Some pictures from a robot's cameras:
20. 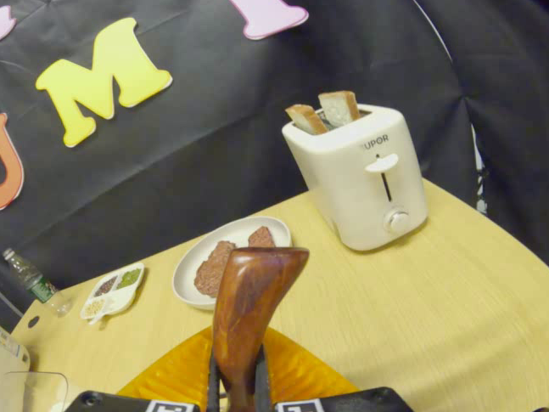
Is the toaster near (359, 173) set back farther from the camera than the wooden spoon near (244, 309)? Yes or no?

yes

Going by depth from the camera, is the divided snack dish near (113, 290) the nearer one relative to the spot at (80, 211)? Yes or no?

yes

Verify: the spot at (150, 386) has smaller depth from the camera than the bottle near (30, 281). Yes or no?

yes

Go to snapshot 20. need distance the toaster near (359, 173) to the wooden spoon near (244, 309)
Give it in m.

0.234 metres

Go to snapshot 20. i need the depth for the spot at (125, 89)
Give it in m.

0.583 metres

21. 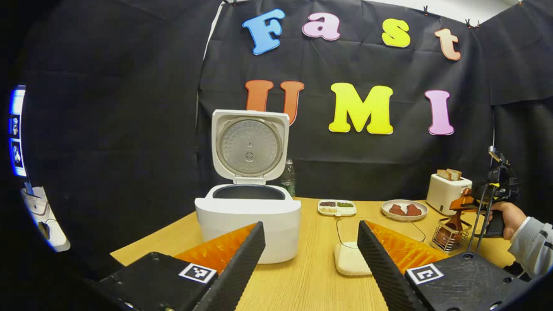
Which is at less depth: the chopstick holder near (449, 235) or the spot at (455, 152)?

the chopstick holder near (449, 235)

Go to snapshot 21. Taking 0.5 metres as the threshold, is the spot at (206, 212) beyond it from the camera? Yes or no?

no

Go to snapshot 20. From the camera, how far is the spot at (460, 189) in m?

0.760 metres

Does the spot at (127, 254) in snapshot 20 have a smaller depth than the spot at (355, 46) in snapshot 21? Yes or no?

yes

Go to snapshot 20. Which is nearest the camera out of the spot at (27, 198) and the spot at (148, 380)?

the spot at (148, 380)

